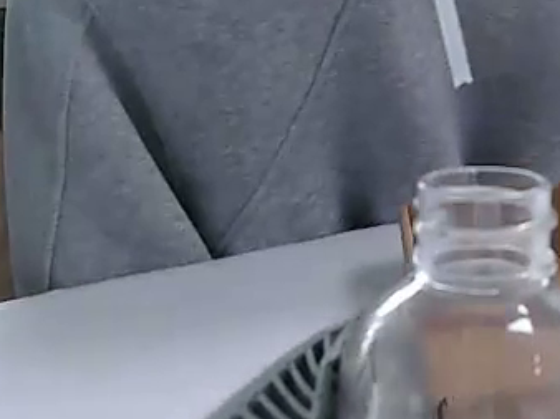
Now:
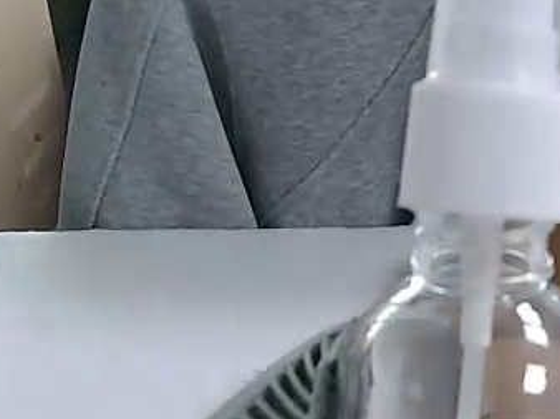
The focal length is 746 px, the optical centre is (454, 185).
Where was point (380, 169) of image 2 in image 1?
[321, 179]
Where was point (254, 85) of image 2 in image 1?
[179, 121]
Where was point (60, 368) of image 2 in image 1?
out of view
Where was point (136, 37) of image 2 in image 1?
[52, 96]
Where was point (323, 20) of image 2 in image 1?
[234, 46]
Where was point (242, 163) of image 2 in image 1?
[184, 198]
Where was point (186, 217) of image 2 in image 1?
[139, 262]
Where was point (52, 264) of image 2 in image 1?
[14, 332]
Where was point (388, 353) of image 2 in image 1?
moved
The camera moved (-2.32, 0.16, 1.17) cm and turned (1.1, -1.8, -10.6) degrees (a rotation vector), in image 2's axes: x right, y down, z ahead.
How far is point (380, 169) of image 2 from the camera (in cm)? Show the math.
In image 1: (321, 179)
Lens distortion: small
Corrected for the turn = (321, 179) rotated by (-1.1, 1.8, 10.6) degrees = (347, 171)
Shift in x = 347 - 380 = -33 px
Pixels from centre = 347 - 454 = -107 px
Depth = (focal length * move right - pixels from centre * move ahead) / shift = (746 * (-2.32) - (-107) * 1.17) / (-33) = (-1730.72 - (-125.19)) / (-33) = -1605.53 / (-33) = 48.7 cm
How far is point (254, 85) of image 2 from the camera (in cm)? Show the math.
In image 1: (179, 121)
Lens distortion: small
Corrected for the turn = (179, 121) rotated by (-1.1, 1.8, 10.6) degrees = (221, 89)
Shift in x = 221 - 254 = -33 px
Pixels from centre = 221 - 454 = -233 px
Depth = (focal length * move right - pixels from centre * move ahead) / shift = (746 * (-2.32) - (-233) * 1.17) / (-33) = (-1730.72 - (-272.61)) / (-33) = -1458.11 / (-33) = 44.2 cm
